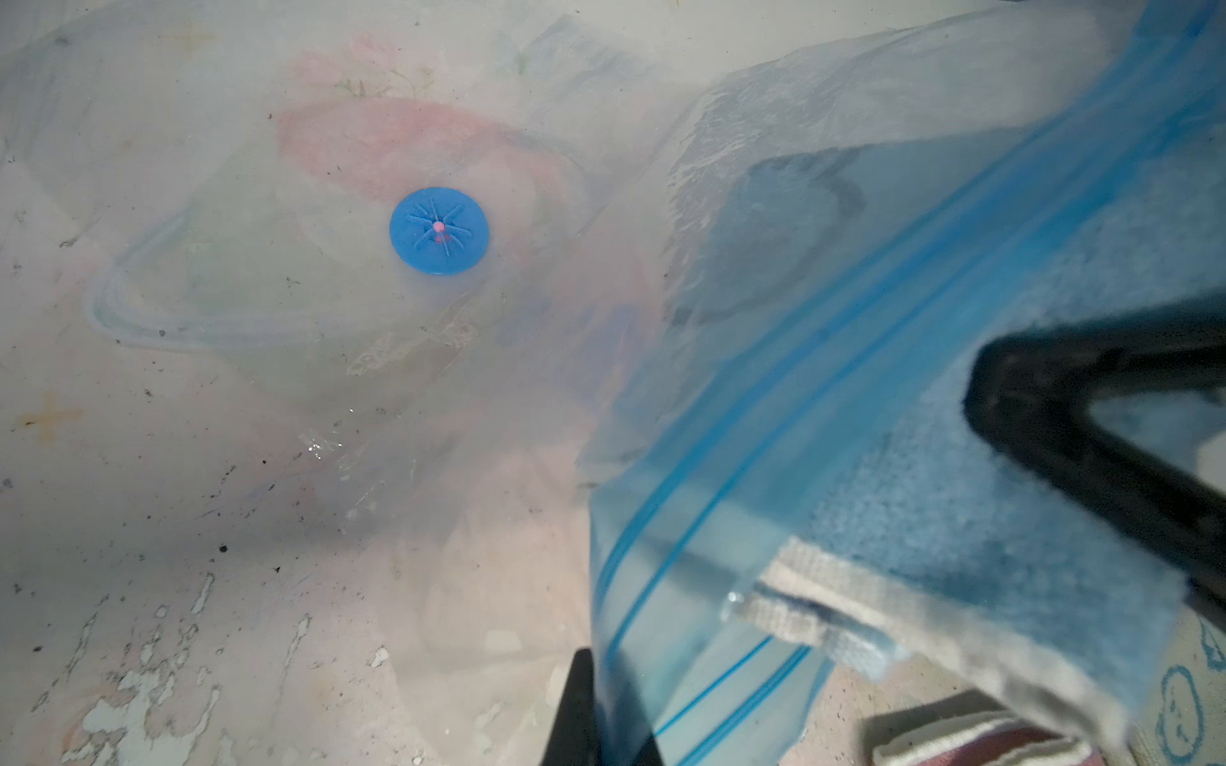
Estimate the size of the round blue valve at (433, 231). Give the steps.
True span: about 5.5 cm
Opposite edges: (389, 231), (488, 231)
Span in the image = 488 - 389 = 99 px
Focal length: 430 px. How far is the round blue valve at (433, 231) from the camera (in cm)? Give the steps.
Depth = focal length * true span / span in the image = 430 * 5.5 / 99 = 23.9 cm
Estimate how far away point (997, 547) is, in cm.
7.2
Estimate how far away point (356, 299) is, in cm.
23.3
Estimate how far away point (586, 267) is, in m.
0.263
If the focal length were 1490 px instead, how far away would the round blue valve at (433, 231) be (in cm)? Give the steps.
Depth = focal length * true span / span in the image = 1490 * 5.5 / 99 = 82.8 cm
